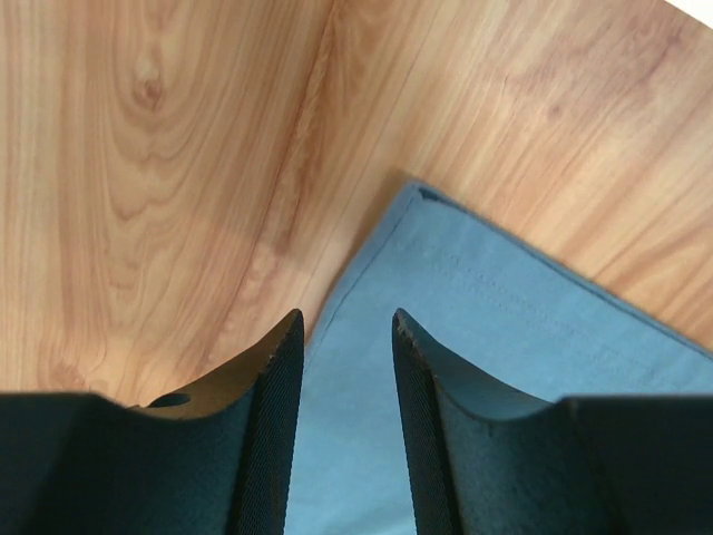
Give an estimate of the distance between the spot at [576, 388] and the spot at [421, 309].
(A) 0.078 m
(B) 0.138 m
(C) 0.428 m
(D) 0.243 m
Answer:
(A)
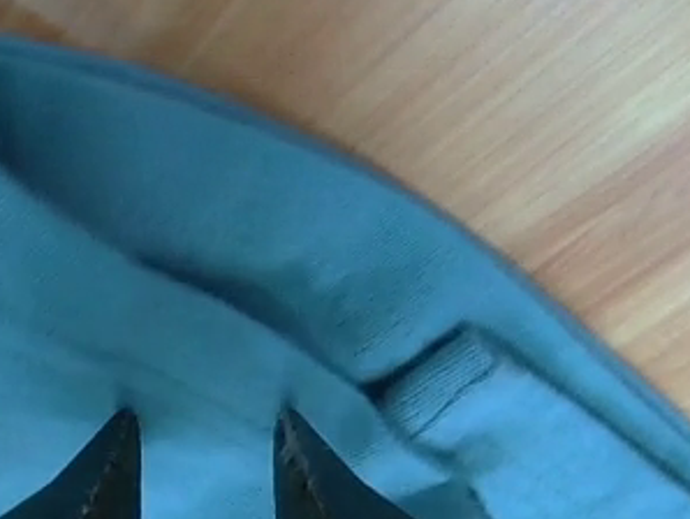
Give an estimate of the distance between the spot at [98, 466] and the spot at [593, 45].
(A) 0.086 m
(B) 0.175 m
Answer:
(A)
